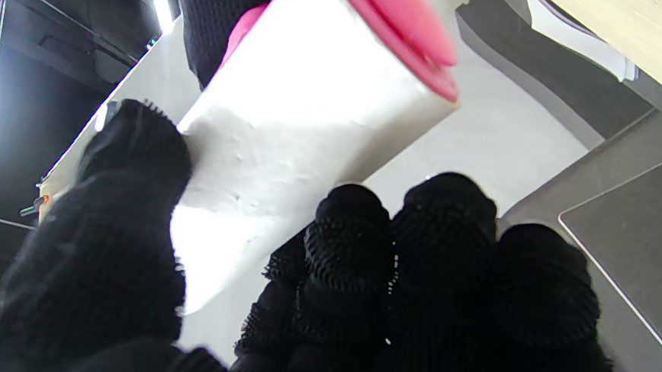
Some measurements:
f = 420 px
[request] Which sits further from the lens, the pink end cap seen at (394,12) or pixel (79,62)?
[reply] pixel (79,62)
